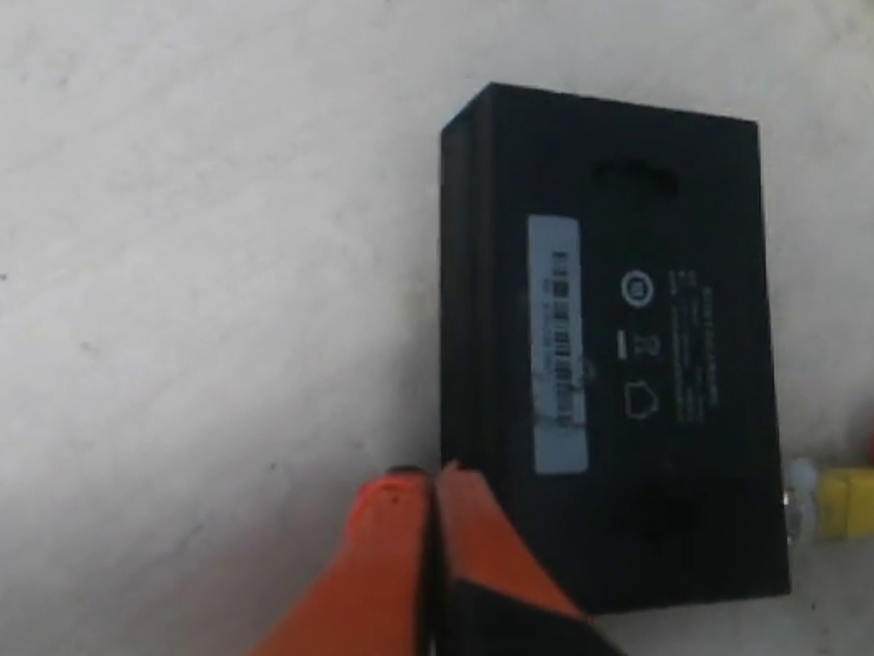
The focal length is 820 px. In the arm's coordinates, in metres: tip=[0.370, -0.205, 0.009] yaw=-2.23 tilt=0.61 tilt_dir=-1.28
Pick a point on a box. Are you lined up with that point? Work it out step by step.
Box: pixel (613, 335)
Going straight down, the gripper lands at: (390, 510)
Offset right in the image ≈ 0.027 m
Offset up in the image ≈ 0.029 m
Image right, in the arm's axes = (cos(yaw), sin(yaw)) = (cos(-2.23), sin(-2.23)) = (-0.612, -0.790)
Image up, in the arm's axes = (-sin(yaw), cos(yaw)) = (0.790, -0.612)
Move = offset right · image right + offset up · image up = 0.027 · (-0.612, -0.790) + 0.029 · (0.790, -0.612) = (0.006, -0.039) m
Target = tip + move = (0.370, -0.205) + (0.006, -0.039) = (0.376, -0.244) m
Length of the move = √(0.006² + (-0.039)²) = 0.039 m
Lined up (within 0.02 m)? 0.039 ≥ 0.02, so no
